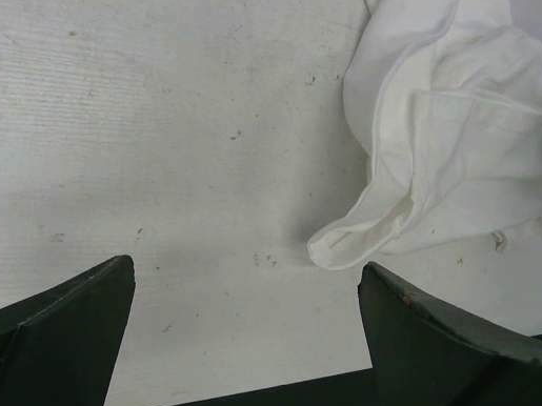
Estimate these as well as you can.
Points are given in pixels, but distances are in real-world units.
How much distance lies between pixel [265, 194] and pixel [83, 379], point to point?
240 millimeters
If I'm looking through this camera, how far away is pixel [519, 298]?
514 millimeters
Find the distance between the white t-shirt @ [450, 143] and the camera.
357 millimeters
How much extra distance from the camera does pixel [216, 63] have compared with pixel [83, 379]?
199 millimeters
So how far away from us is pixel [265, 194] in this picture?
334 millimeters
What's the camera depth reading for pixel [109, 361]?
124 millimeters
